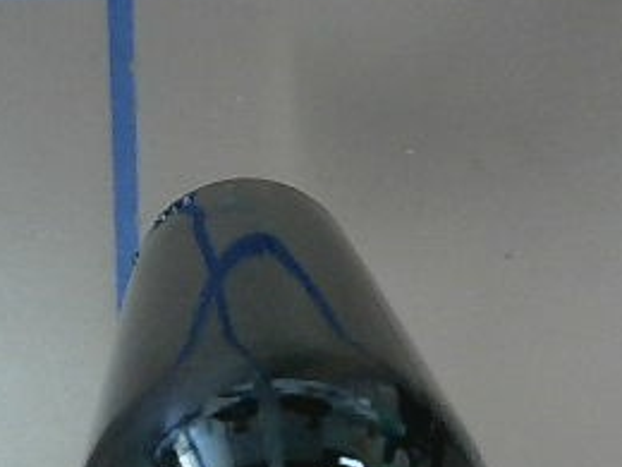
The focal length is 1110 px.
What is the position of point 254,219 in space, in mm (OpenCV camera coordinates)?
(-14, -3, 272)

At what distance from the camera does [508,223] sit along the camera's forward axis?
44.7 centimetres

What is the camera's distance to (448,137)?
0.440m

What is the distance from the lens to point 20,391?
44.4 centimetres

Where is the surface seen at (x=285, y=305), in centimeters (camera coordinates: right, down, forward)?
(-0.5, 1.4, 21.1)

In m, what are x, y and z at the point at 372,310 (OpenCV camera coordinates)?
(0.012, 0.016, 0.225)

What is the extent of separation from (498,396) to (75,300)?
178 mm

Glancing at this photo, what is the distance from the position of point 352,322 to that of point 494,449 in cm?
27.2

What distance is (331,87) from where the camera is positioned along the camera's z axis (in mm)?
434

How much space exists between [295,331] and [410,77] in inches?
9.95

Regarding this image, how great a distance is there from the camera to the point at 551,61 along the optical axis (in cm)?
43.8

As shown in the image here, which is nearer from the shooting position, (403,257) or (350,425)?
(350,425)

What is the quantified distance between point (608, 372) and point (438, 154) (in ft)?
0.379

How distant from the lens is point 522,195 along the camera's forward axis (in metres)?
0.446

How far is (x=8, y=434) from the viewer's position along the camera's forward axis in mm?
446

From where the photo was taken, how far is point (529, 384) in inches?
18.07

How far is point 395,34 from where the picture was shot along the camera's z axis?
1.418 ft

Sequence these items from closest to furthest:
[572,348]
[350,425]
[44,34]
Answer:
[350,425]
[44,34]
[572,348]

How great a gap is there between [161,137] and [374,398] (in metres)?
0.269

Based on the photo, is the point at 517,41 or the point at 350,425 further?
the point at 517,41

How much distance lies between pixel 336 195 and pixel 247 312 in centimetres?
23.5

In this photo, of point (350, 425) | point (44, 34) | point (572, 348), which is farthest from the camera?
point (572, 348)
